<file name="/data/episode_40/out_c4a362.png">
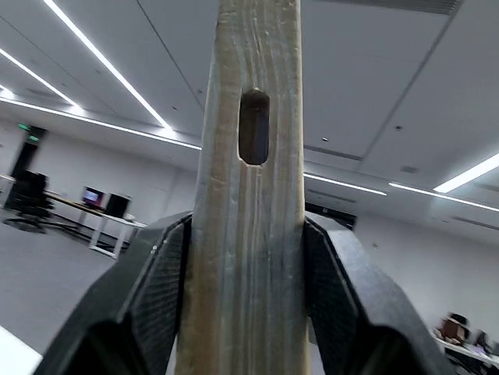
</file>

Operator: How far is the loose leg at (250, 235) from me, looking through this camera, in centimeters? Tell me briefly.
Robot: Depth: 8.1 centimetres.
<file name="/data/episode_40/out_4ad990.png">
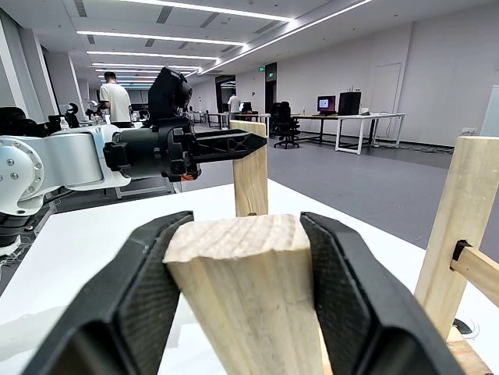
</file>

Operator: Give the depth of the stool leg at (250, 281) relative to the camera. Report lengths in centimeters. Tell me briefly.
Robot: Looks like 7.5 centimetres.
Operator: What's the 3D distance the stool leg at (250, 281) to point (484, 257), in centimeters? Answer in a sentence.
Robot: My estimate is 20.9 centimetres.
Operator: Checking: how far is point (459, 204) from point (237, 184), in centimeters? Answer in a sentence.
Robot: That's roughly 18.9 centimetres.
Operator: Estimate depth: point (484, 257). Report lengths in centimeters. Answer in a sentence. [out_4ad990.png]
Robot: Its depth is about 17.9 centimetres.
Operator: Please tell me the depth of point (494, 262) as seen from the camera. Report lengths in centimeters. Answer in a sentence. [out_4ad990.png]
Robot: That's 17.4 centimetres.
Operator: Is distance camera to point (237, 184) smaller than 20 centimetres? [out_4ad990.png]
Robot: no
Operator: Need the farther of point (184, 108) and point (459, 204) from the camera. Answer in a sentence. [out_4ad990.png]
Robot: It would be point (184, 108).
